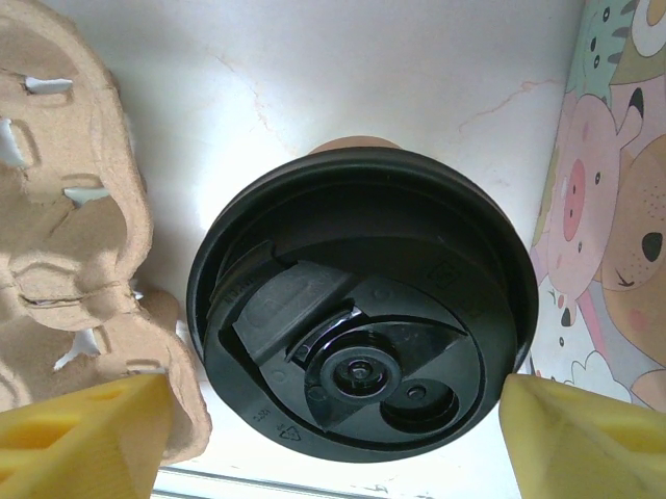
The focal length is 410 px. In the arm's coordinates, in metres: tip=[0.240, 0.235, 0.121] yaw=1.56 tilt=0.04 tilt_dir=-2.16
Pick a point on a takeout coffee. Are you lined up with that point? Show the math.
Takeout coffee: at (359, 322)
Spot straight below the gripper: (336, 394)
Gap right in the picture ≈ 0.005 m
Gap up in the picture ≈ 0.019 m
Picture right, in the arm's axes = (cos(yaw), sin(yaw)) = (cos(1.56), sin(1.56)) = (0.011, 1.000)
Picture up, in the arm's axes = (-sin(yaw), cos(yaw)) = (-1.000, 0.011)
Move = gap right × picture right + gap up × picture up = 0.005 × (0.011, 1.000) + 0.019 × (-1.000, 0.011) = (-0.019, 0.005) m
Target = tip + move = (0.240, 0.235) + (-0.019, 0.005) = (0.221, 0.240) m
Distance to move = √((-0.019)² + 0.005²) = 0.01965 m
Lined up (within 0.02 m)? 0.01965 < 0.02, so yes
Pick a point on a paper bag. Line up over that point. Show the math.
Paper bag: at (614, 207)
Spot straight below the gripper: (336, 394)
Gap right in the picture ≈ 0.075 m
Gap up in the picture ≈ 0.034 m
Picture right, in the arm's axes = (cos(yaw), sin(yaw)) = (cos(1.56), sin(1.56)) = (0.011, 1.000)
Picture up, in the arm's axes = (-sin(yaw), cos(yaw)) = (-1.000, 0.011)
Move = gap right × picture right + gap up × picture up = 0.075 × (0.011, 1.000) + 0.034 × (-1.000, 0.011) = (-0.033, 0.075) m
Target = tip + move = (0.240, 0.235) + (-0.033, 0.075) = (0.207, 0.310) m
Distance to move = √((-0.033)² + 0.075²) = 0.082 m
Already lined up (within 0.02 m)? 0.082 ≥ 0.02, so no
